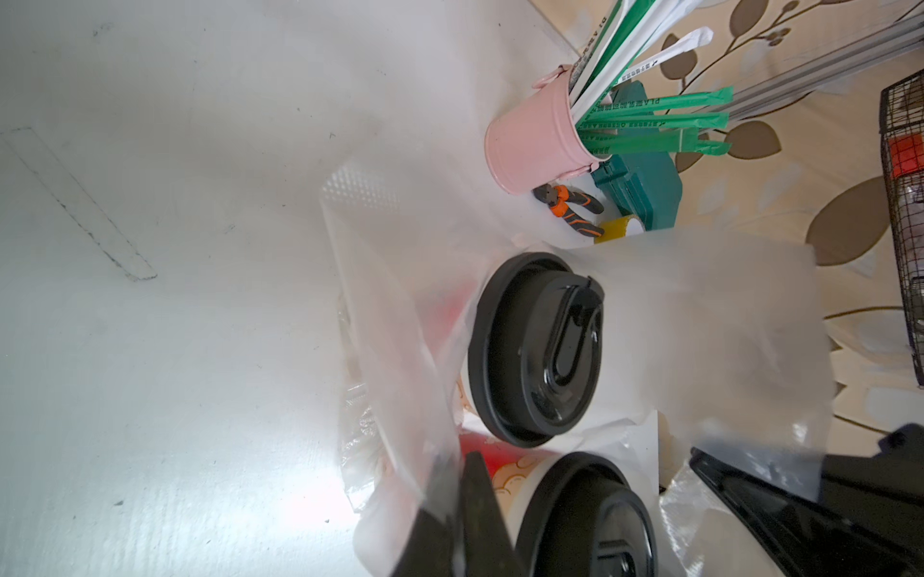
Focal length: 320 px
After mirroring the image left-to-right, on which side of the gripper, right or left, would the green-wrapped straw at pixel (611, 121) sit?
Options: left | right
left

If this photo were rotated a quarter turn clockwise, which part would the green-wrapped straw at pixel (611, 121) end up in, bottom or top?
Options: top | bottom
bottom

